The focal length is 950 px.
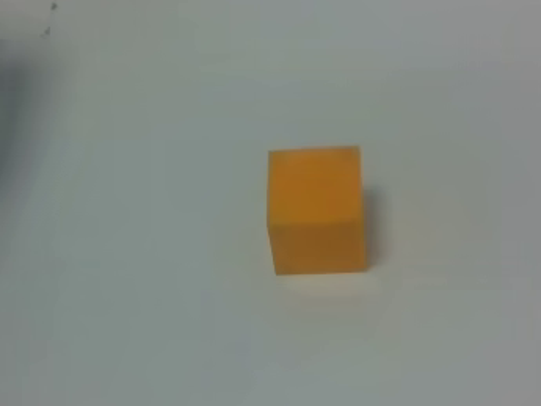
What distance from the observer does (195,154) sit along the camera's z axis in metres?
0.47

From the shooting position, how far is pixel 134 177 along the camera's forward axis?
1.518ft

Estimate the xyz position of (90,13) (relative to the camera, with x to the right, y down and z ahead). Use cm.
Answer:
(-10.3, -10.9, 54.5)

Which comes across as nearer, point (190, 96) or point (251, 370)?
point (251, 370)

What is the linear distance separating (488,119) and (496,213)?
0.06 meters

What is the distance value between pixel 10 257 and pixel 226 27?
0.18m

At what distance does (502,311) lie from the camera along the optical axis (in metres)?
0.40

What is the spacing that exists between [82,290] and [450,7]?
251 millimetres

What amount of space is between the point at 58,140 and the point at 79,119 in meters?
0.02

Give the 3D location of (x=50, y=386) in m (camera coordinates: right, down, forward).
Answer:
(-0.091, 0.077, 0.393)

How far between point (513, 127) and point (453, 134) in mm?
28

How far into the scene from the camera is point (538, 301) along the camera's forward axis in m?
0.40

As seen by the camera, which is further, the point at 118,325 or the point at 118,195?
the point at 118,195

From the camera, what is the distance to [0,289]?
0.43m

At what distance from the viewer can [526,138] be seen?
1.509 ft

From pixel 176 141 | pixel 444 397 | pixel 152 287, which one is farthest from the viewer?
pixel 176 141

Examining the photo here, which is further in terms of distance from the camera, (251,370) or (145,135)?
(145,135)

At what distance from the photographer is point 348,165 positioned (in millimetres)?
408

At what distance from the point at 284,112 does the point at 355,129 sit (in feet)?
0.12

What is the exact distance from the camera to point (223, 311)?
41.0cm

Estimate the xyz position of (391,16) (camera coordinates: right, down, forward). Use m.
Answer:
(0.064, -0.100, 0.522)

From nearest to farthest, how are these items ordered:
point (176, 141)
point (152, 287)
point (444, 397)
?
1. point (444, 397)
2. point (152, 287)
3. point (176, 141)

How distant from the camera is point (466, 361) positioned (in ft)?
1.27
